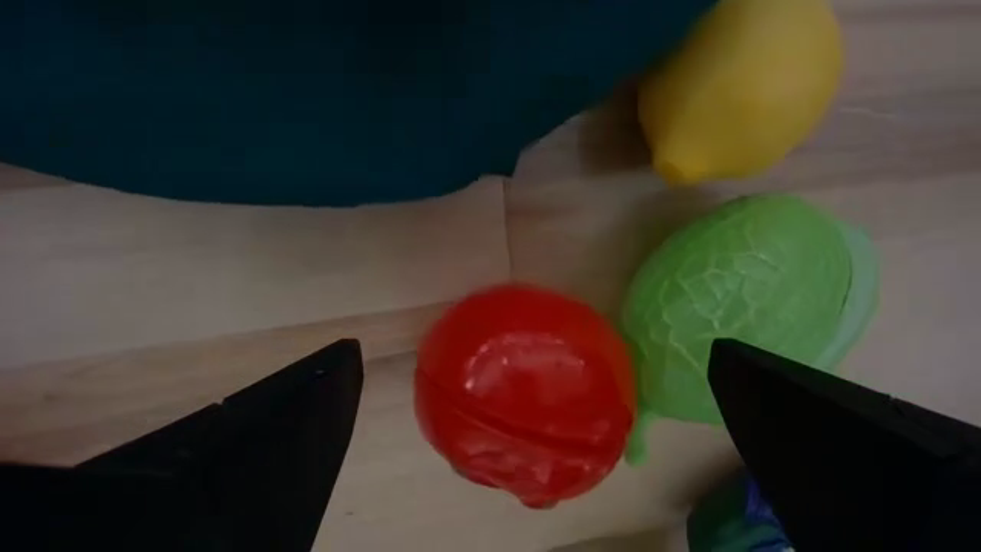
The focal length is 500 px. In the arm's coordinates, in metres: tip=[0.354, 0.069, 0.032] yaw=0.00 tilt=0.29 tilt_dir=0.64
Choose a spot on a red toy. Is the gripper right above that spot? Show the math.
Red toy: at (526, 390)
Where the gripper would land: (539, 366)
Gap right in the image ≈ -0.003 m
Gap up in the image ≈ -0.004 m
Image right, in the arm's axes = (cos(yaw), sin(yaw)) = (cos(0.00), sin(0.00)) = (1.000, 0.000)
Image up, in the arm's axes = (-sin(yaw), cos(yaw)) = (0.000, 1.000)
Move = gap right × image right + gap up × image up = -0.003 × (1.000, 0.000) + (-0.004) × (0.000, 1.000) = (-0.003, -0.004) m
Goal = tip + move = (0.354, 0.069) + (-0.003, -0.004) = (0.351, 0.065) m
Length of the move = √((-0.003)² + (-0.004)²) = 0.005 m
Lined up (within 0.02 m)? 0.005 < 0.02, so yes
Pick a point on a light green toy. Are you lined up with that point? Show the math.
Light green toy: at (748, 307)
Where the gripper would land: (539, 366)
Gap right in the image ≈ 0.049 m
Gap up in the image ≈ 0.012 m
Image right, in the arm's axes = (cos(yaw), sin(yaw)) = (cos(0.00), sin(0.00)) = (1.000, 0.000)
Image up, in the arm's axes = (-sin(yaw), cos(yaw)) = (0.000, 1.000)
Move = gap right × image right + gap up × image up = 0.049 × (1.000, 0.000) + 0.012 × (0.000, 1.000) = (0.049, 0.012) m
Goal = tip + move = (0.354, 0.069) + (0.049, 0.012) = (0.403, 0.081) m
Length of the move = √(0.049² + 0.012²) = 0.050 m
Lined up (within 0.02 m)? 0.050 ≥ 0.02, so no
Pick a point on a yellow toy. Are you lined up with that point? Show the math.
Yellow toy: at (742, 85)
Where the gripper would land: (539, 366)
Gap right in the image ≈ 0.044 m
Gap up in the image ≈ 0.060 m
Image right, in the arm's axes = (cos(yaw), sin(yaw)) = (cos(0.00), sin(0.00)) = (1.000, 0.000)
Image up, in the arm's axes = (-sin(yaw), cos(yaw)) = (0.000, 1.000)
Move = gap right × image right + gap up × image up = 0.044 × (1.000, 0.000) + 0.060 × (0.000, 1.000) = (0.044, 0.060) m
Goal = tip + move = (0.354, 0.069) + (0.044, 0.060) = (0.398, 0.129) m
Length of the move = √(0.044² + 0.060²) = 0.074 m
Lined up (within 0.02 m)? 0.074 ≥ 0.02, so no
